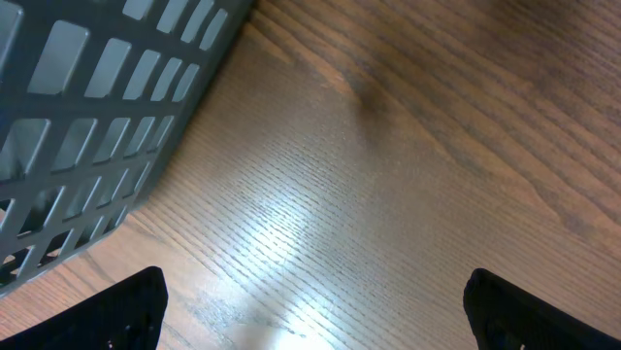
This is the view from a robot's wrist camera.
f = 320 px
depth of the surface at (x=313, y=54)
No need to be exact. ~23 centimetres
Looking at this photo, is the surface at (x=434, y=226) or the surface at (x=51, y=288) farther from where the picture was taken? the surface at (x=51, y=288)
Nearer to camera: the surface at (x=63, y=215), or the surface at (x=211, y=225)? the surface at (x=63, y=215)
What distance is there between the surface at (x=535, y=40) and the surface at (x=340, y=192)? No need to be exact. ~16 centimetres
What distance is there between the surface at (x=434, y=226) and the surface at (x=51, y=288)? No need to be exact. ~35 centimetres
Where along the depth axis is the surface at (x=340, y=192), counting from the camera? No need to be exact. ~24 centimetres
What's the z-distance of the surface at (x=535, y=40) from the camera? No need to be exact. ~20 centimetres
